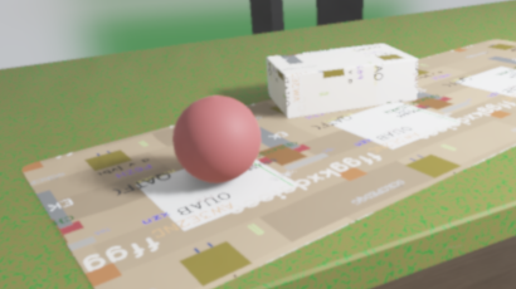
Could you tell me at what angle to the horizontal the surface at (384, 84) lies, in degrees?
90
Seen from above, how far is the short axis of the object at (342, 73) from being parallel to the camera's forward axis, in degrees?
12
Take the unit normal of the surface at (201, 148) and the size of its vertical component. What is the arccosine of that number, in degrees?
79
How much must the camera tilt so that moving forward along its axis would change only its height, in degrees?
67
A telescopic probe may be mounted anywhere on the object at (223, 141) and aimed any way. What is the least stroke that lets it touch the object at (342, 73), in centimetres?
11
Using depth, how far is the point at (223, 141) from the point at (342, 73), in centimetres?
20
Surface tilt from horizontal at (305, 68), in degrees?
2
